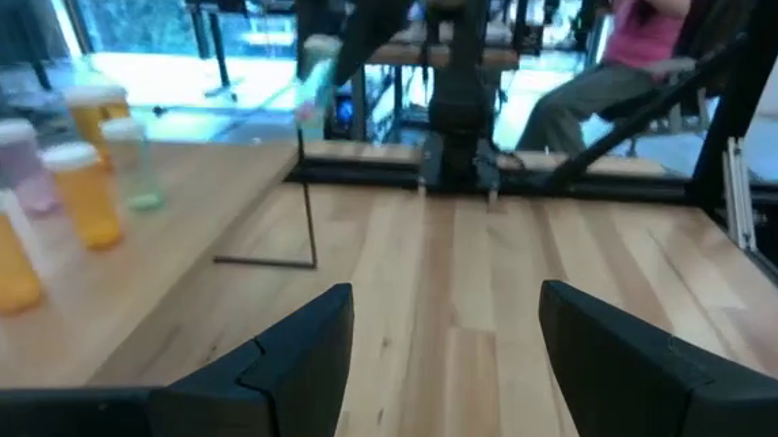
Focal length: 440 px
Q: Would shoving the orange bottle @ (x=71, y=159) leftward bring it closer to the middle of the picture?
A: no
Q: From the camera's point of view, which way should the gripper move to reach the orange bottle @ (x=71, y=159), left or right?
A: left
